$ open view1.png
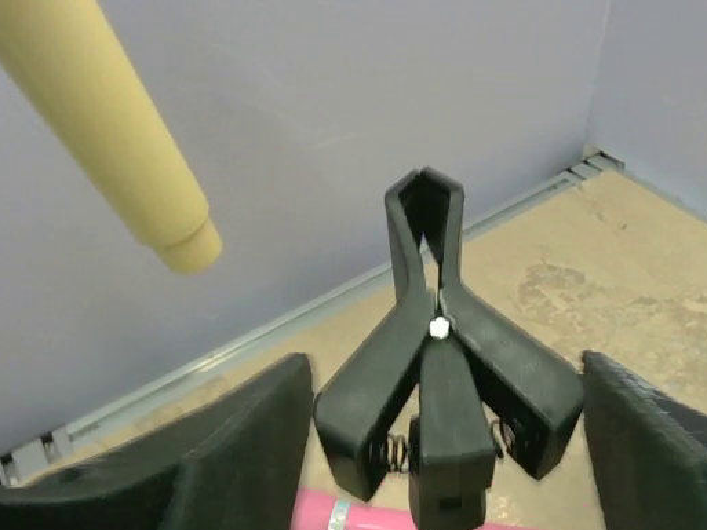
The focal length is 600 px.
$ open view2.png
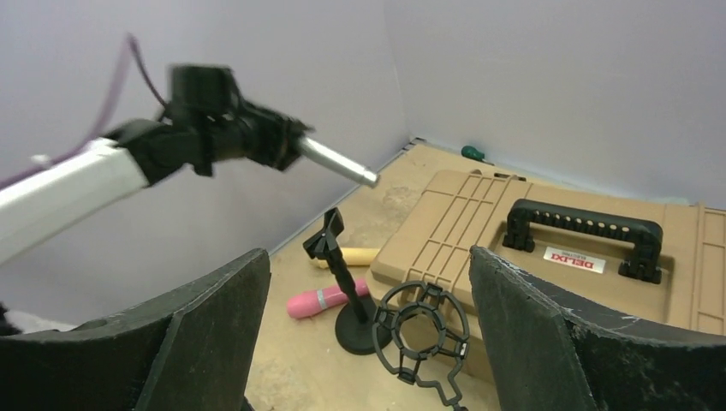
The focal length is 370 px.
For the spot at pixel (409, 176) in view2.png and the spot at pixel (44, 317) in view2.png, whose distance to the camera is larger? The spot at pixel (409, 176) in view2.png
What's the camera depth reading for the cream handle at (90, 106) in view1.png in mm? 199 millimeters
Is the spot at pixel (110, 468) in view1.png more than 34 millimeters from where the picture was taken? Yes
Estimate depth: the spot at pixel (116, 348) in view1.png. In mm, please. 545 millimeters
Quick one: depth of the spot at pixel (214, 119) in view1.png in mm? 482 millimeters
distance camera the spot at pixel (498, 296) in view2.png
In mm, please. 114 millimeters
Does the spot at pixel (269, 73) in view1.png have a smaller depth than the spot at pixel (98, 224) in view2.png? Yes
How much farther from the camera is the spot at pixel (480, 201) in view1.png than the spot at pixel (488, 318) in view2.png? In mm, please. 570 millimeters
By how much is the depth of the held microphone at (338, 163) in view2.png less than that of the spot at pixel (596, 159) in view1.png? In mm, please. 152 millimeters
